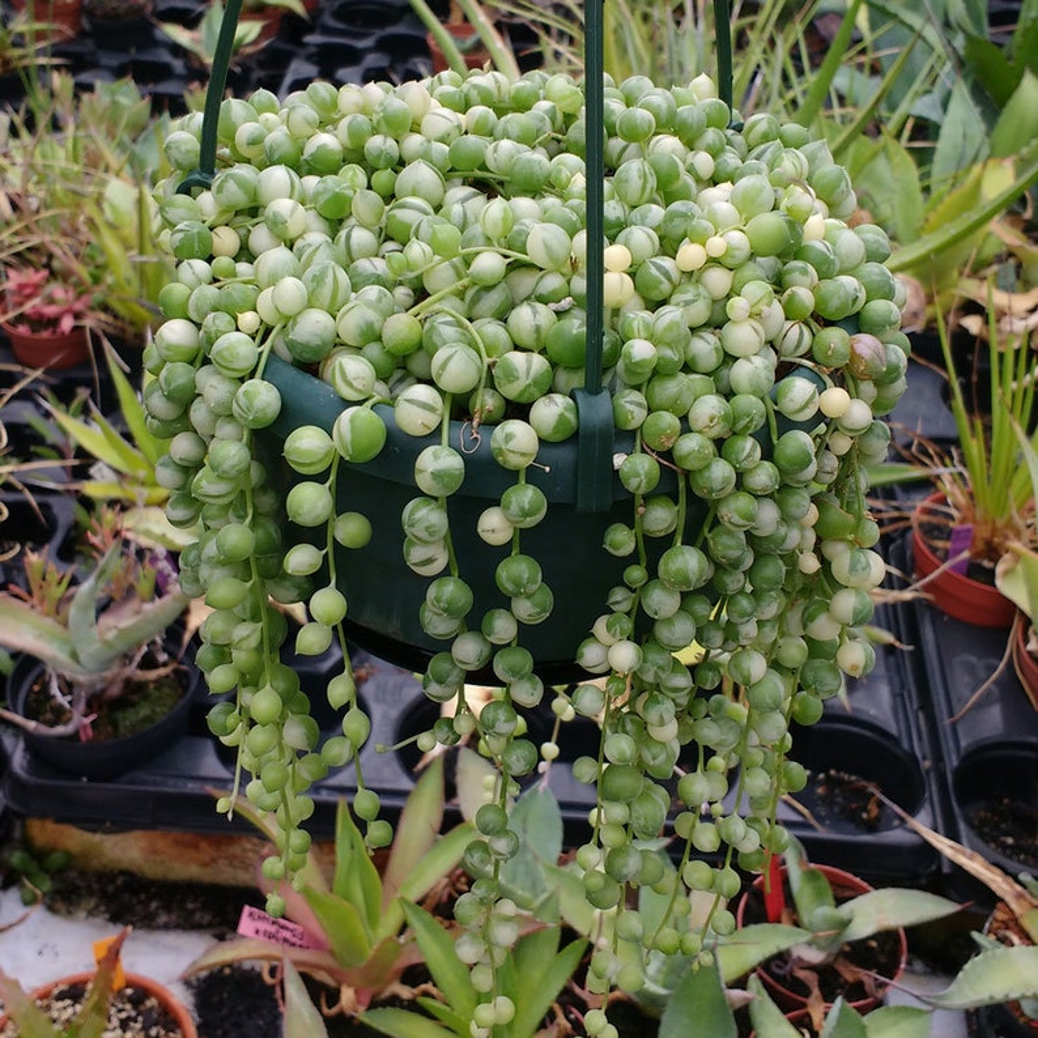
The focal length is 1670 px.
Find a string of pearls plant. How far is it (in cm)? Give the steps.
Position in the image: (498, 347)
Edge pixels: (387, 85), (727, 928)
Apparent size = sqrt((727 - 387)**2 + (928 - 85)**2) = 909 px
Actual size ~ 29.4 cm
Depth = focal length * actual size / apparent size = 1670 * 29.4 / 909 = 54.0 cm
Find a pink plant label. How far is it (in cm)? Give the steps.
Position in the image: (273, 930)
Edge pixels: (238, 919), (322, 945)
Apparent size = sqrt((322 - 238)**2 + (945 - 919)**2) = 88 px
Actual size ~ 4.3 cm
Depth = focal length * actual size / apparent size = 1670 * 4.3 / 88 = 81.6 cm
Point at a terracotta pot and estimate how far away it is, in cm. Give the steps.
Position in the image: (841, 893)
Edge pixels: (760, 876), (879, 1003)
Apparent size = sqrt((879 - 760)**2 + (1003 - 876)**2) = 174 px
Actual size ~ 8.8 cm
Depth = focal length * actual size / apparent size = 1670 * 8.8 / 174 = 84.5 cm
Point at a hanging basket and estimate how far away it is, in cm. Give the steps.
Position in the image: (479, 492)
Edge pixels: (263, 445), (620, 582)
Apparent size = sqrt((620 - 263)**2 + (582 - 445)**2) = 382 px
Actual size ~ 12.3 cm
Depth = focal length * actual size / apparent size = 1670 * 12.3 / 382 = 53.8 cm
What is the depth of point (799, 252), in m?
0.544
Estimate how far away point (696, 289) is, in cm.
52.5
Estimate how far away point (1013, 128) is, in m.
1.134
